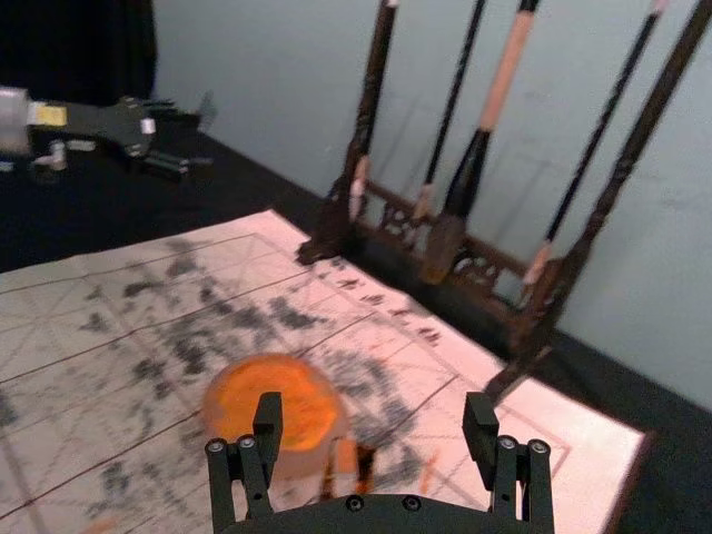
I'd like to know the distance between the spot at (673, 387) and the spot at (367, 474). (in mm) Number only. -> 341
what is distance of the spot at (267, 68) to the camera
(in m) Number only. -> 0.691
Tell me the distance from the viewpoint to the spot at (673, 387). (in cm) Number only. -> 41.6
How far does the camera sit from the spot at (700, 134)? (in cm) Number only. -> 36.1
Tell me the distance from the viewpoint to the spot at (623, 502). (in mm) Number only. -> 297
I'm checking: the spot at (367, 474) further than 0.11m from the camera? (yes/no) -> yes
